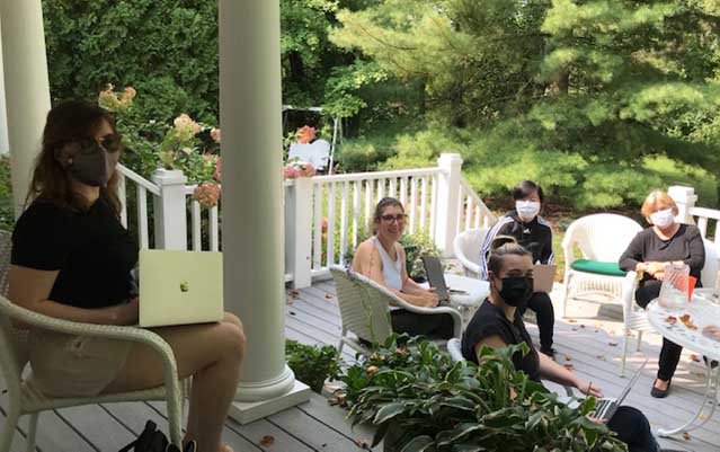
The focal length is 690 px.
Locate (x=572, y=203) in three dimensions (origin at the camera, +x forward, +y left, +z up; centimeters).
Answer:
(990, -306, 32)

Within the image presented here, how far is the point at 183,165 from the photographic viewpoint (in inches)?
186

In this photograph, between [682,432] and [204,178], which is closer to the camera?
[682,432]

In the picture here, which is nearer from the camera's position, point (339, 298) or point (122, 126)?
point (339, 298)

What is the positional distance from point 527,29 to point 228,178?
7.89m

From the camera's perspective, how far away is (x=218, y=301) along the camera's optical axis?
202 centimetres

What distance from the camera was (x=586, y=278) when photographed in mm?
5035

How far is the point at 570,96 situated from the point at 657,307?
21.0 feet

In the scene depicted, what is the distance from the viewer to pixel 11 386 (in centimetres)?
190

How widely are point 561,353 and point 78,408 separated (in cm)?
293

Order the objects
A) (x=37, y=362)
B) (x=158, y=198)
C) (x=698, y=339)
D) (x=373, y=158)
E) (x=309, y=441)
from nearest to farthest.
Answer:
(x=37, y=362) < (x=309, y=441) < (x=698, y=339) < (x=158, y=198) < (x=373, y=158)

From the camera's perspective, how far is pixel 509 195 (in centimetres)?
1047

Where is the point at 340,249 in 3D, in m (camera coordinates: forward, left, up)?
(5.63, 0.16, -0.19)

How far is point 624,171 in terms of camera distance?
29.4 feet

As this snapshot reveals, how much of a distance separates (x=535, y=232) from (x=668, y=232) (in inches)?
32.7

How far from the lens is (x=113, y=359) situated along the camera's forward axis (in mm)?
1884

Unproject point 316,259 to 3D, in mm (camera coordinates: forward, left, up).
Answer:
(5504, 351, -270)

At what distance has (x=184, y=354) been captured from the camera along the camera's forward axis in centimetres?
201

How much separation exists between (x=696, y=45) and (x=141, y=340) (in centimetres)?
894

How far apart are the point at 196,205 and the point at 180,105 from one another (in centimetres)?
685

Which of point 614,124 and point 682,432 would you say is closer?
point 682,432

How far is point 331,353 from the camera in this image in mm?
3115

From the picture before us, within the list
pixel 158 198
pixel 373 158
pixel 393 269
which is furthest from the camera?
pixel 373 158
